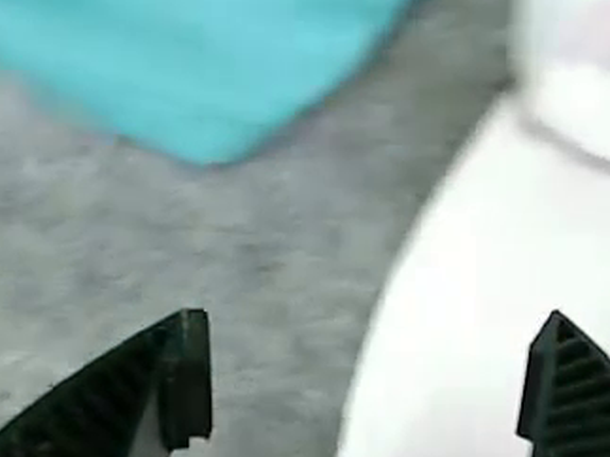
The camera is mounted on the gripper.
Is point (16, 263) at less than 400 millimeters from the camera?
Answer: yep
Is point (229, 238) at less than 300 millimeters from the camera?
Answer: yep
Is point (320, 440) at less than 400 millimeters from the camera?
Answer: yep
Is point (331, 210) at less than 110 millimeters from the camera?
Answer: nope
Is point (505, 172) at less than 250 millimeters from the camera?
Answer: yep
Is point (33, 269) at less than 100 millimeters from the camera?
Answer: nope
